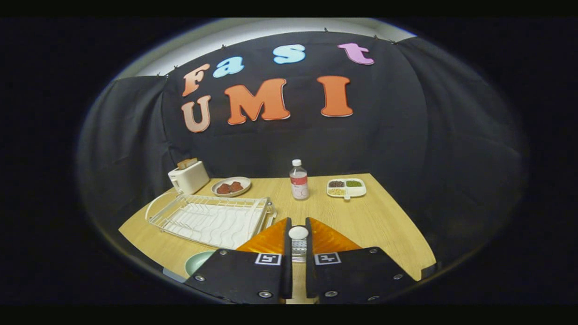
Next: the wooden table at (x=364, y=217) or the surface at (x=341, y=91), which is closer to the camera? The wooden table at (x=364, y=217)
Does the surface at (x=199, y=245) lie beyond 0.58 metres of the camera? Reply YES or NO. NO
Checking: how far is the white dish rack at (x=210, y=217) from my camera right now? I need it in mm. 454 millimetres
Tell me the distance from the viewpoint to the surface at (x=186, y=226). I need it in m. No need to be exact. 0.39 metres
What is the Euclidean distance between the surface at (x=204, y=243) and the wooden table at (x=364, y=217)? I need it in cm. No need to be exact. 50 centimetres
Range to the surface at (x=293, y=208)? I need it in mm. 512 millimetres
